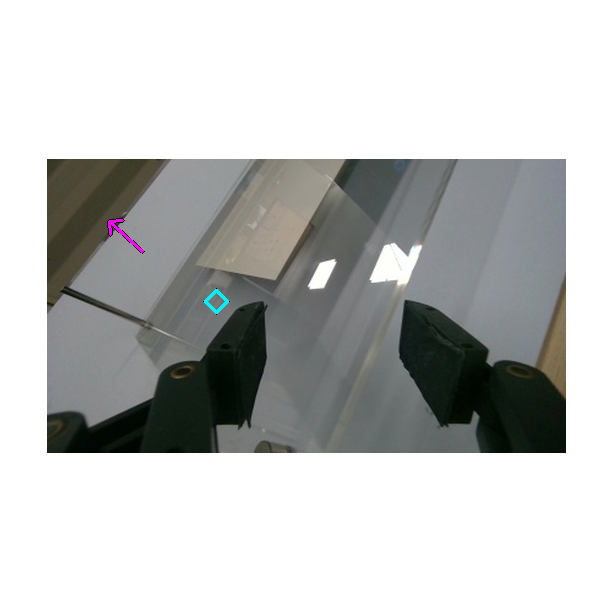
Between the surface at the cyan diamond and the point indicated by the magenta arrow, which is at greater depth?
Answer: point indicated by the magenta arrow
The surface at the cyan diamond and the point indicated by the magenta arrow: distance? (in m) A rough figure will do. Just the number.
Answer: 1.34
